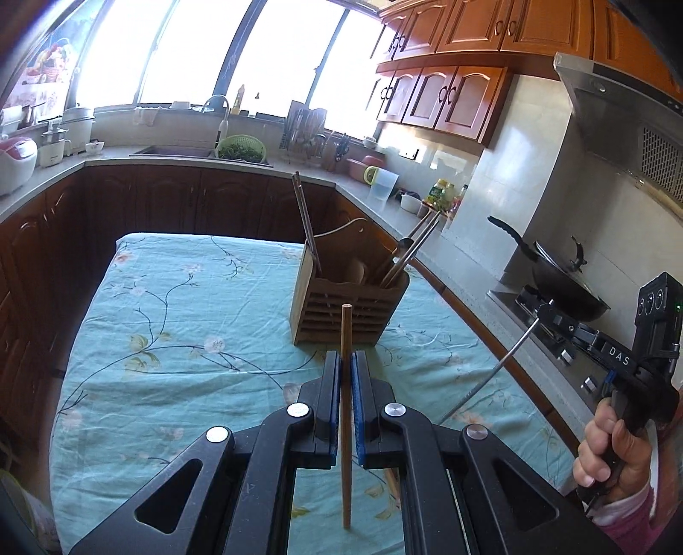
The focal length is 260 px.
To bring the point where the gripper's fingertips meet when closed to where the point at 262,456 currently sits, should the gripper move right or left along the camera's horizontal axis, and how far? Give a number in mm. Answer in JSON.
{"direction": "left", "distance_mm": 22}

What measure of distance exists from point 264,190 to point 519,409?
1.350m

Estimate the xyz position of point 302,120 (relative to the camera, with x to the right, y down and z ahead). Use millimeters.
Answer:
(-271, -1067, 1360)

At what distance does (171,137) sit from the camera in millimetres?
1195

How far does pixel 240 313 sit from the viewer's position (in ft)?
1.279

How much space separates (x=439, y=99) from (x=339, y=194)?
74.8 cm

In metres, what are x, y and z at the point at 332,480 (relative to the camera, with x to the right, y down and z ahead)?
(-0.015, 0.199, 0.226)

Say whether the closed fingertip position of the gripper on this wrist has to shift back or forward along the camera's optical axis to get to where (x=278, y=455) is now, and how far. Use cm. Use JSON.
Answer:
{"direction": "back", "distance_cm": 7.2}

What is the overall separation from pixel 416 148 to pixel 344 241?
1576mm

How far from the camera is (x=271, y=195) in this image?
1.259 meters

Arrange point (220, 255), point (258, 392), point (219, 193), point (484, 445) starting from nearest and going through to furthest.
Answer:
point (484, 445), point (258, 392), point (220, 255), point (219, 193)

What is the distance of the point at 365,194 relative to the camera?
1292 mm

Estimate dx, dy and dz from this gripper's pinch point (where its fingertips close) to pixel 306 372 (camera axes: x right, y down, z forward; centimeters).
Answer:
(-5.3, 7.5, 21.4)

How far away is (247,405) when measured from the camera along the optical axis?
0.885 feet

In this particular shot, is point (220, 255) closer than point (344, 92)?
Yes

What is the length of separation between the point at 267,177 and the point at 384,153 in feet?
3.708

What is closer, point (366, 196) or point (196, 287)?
point (196, 287)

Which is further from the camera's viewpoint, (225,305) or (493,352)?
(493,352)

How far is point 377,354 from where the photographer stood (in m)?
0.422

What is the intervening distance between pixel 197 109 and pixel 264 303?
1.633 meters

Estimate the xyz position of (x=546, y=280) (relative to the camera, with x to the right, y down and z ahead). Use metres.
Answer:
(0.582, -0.034, 0.600)

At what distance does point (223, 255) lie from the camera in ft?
1.652

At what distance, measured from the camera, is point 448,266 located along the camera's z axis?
2.511ft

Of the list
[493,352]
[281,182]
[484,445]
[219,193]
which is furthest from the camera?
[281,182]

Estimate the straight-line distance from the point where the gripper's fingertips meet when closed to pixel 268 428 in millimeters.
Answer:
66

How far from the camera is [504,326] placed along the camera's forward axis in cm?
54.7

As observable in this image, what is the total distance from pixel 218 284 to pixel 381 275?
0.282 m
